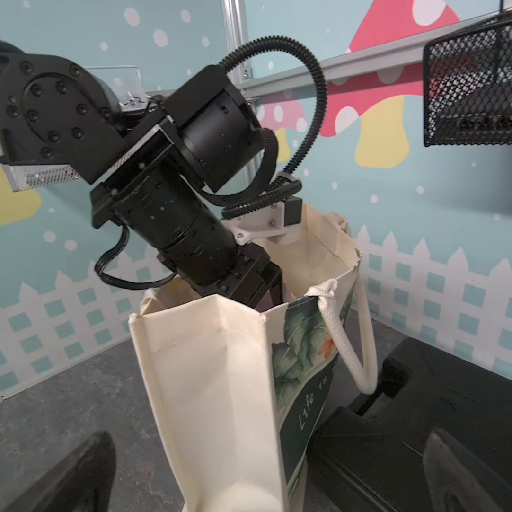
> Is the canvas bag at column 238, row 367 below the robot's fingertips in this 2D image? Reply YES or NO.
NO
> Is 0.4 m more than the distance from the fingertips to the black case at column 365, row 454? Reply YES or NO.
YES
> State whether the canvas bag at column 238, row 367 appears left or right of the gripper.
left
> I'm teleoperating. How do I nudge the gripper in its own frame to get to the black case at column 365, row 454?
right by 0.095 m / down by 0.212 m / forward by 0.153 m
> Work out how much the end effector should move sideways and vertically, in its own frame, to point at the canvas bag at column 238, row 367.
left by 0.027 m / down by 0.086 m
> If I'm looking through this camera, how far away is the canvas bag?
0.252 m
